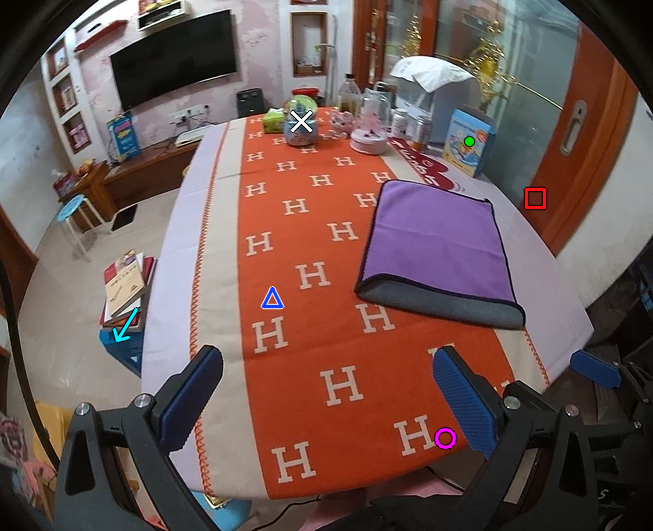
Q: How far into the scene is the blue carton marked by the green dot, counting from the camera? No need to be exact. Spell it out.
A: fifty-four centimetres
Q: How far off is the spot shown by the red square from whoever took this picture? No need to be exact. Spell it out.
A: forty-eight centimetres
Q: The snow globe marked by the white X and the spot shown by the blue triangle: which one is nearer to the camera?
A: the spot shown by the blue triangle
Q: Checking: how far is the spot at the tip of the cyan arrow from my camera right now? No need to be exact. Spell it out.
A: fifty-seven centimetres
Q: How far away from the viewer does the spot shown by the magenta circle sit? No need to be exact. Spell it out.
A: twenty-four centimetres
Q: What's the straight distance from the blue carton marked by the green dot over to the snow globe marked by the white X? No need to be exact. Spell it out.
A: forty-eight centimetres
